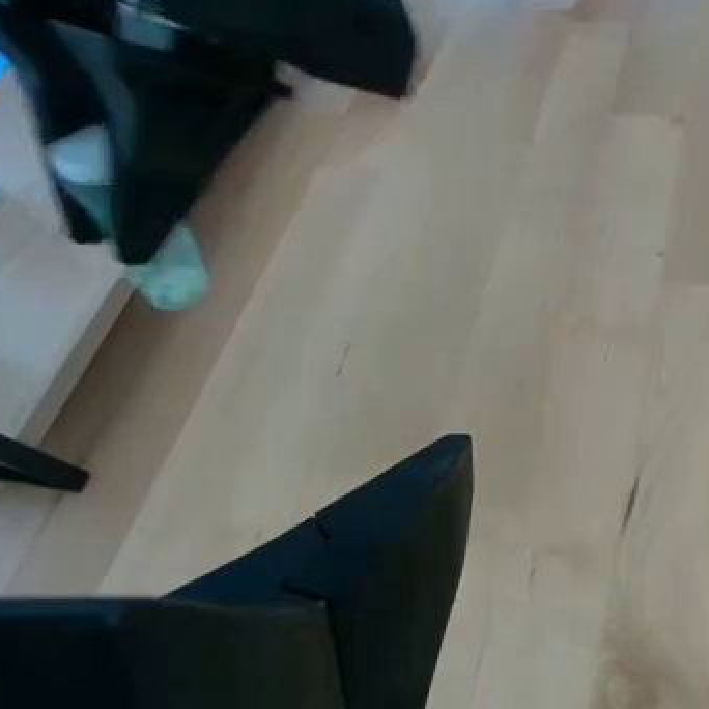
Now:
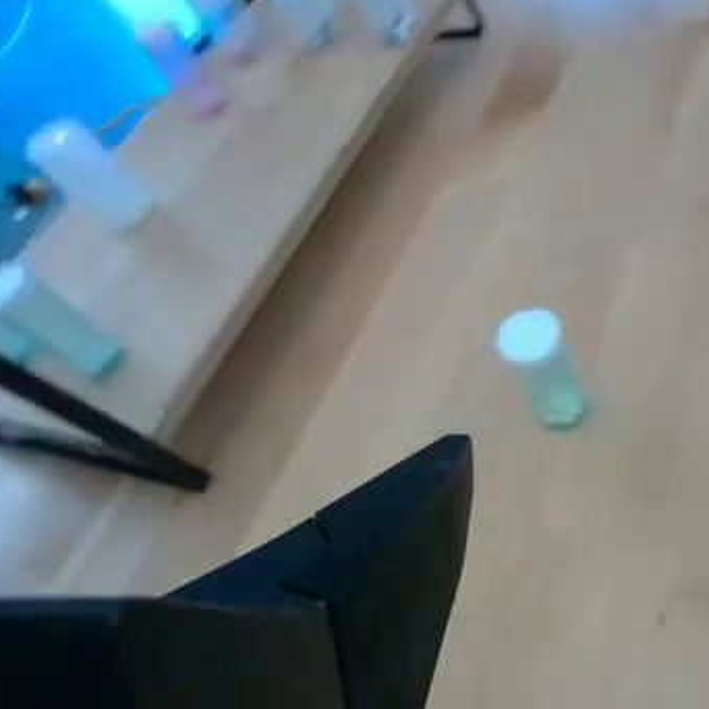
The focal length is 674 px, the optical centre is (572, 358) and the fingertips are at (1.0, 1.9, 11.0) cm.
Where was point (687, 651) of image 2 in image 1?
[553, 604]
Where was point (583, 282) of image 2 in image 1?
[452, 270]
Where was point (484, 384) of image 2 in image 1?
[362, 372]
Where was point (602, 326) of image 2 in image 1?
[473, 311]
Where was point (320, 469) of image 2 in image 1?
[203, 463]
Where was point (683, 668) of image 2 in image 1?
[550, 618]
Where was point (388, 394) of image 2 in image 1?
[268, 386]
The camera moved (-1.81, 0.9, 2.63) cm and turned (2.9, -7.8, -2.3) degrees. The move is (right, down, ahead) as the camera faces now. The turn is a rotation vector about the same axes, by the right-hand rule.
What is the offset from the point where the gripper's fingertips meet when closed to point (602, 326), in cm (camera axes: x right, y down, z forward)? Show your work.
In image 1: (473, 311)
Lens distortion: small
Corrected for the turn = (473, 311) rotated by (-2.9, 7.8, 2.3) degrees = (567, 343)
Shift in x = 567 - 602 = -35 px
Pixels from centre = 567 - 572 = -5 px
Depth = (focal length * move right - pixels from centre * move ahead) / shift = (674 * (-1.81) - (-5) * 2.63) / (-35) = (-1219.94 - (-13.15)) / (-35) = -1206.79 / (-35) = 34.5 cm
Right of the camera = (x - centre x) * depth / focal length = (602 - 572) * 34.5 / 674 = 1.5 cm
Down from the camera = (y - centre y) * depth / focal length = (326 - 358) * 34.5 / 674 = -1.6 cm
From the fingertips = (right, down, depth) - fingertips = (1.5, -1.6, 34.5) - (1.0, 1.9, 11.0) = (0.5, -3.5, 23.5) cm
Between the fingers? no
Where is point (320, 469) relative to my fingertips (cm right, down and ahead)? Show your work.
In image 1: (203, 463)
Lens distortion: small, but the parallax is too slight for a reliable depth
Estimated depth ≈ 33.4 cm
Right of the camera = (x - centre x) * depth / focal length = (320 - 572) * 33.4 / 674 = -12.5 cm
Down from the camera = (y - centre y) * depth / focal length = (469 - 358) * 33.4 / 674 = 5.5 cm
From the fingertips = (right, down, depth) - fingertips = (-12.5, 5.5, 33.4) - (1.0, 1.9, 11.0) = (-13.5, 3.6, 22.4) cm
Between the fingers? no
